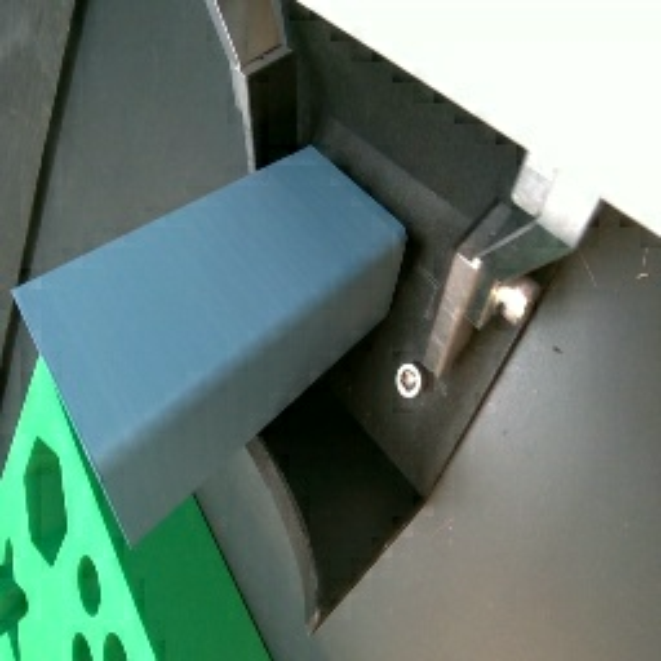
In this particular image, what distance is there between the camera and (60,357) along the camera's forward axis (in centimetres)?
8.9

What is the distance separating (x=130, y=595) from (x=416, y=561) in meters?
0.124

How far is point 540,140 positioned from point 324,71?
112 mm

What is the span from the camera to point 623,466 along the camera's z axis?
0.120m

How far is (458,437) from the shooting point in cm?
14.0

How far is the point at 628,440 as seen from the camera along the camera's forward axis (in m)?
0.119

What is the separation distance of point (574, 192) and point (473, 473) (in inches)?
3.25

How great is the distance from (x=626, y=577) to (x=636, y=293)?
2.51 inches

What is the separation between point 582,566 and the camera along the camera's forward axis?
12.6 centimetres

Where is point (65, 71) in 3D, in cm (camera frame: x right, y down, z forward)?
(-18.8, -14.4, 29.3)

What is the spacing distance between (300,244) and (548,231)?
6.5 cm

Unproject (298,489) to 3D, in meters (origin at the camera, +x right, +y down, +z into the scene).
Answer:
(-0.007, 0.033, 0.115)

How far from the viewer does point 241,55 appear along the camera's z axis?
13.0 centimetres

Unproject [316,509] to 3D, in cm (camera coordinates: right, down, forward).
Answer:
(-0.2, 3.7, 11.3)

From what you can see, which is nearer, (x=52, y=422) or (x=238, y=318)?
(x=238, y=318)

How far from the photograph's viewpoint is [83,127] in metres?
0.286

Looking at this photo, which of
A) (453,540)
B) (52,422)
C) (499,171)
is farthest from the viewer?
(52,422)

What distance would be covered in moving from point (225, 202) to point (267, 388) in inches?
1.85

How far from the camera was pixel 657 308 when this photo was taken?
115mm

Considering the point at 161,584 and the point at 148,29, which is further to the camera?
the point at 148,29

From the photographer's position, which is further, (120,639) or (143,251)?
(120,639)

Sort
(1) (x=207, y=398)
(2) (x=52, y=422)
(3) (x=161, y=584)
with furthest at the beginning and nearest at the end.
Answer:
(2) (x=52, y=422), (3) (x=161, y=584), (1) (x=207, y=398)

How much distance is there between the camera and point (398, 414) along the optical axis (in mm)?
151
